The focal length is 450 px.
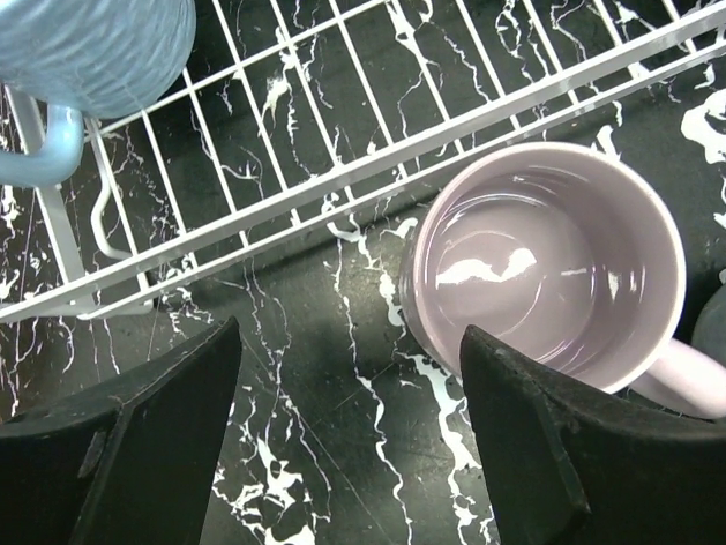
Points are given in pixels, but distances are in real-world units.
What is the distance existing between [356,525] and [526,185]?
0.192 meters

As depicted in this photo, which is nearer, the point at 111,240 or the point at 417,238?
the point at 417,238

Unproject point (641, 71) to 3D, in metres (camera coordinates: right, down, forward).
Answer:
(0.145, -0.105, 0.236)

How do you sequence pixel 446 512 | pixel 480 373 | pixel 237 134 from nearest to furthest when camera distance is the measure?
pixel 480 373, pixel 446 512, pixel 237 134

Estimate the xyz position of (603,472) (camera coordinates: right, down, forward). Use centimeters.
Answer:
(3.3, 2.8, 6.3)

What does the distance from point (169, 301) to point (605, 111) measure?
0.849ft

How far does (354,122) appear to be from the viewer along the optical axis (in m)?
0.250

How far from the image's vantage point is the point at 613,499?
0.061m

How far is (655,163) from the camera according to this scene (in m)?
0.233

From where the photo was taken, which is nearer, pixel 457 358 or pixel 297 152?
pixel 457 358

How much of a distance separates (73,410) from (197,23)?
0.260 m

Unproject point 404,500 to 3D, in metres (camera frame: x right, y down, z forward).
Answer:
(0.022, 0.120, 0.236)

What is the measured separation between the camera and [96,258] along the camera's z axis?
0.858 feet

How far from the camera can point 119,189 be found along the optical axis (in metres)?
0.263

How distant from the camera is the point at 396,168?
247 mm

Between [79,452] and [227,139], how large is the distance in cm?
22.3

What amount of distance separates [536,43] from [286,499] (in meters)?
0.280

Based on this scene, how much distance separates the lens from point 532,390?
0.089m

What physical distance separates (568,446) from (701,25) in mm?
134

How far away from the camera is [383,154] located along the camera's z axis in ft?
0.445

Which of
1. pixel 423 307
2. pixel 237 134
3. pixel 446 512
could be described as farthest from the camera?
pixel 237 134

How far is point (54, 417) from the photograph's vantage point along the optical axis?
0.229ft

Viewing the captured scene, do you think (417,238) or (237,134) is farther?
(237,134)
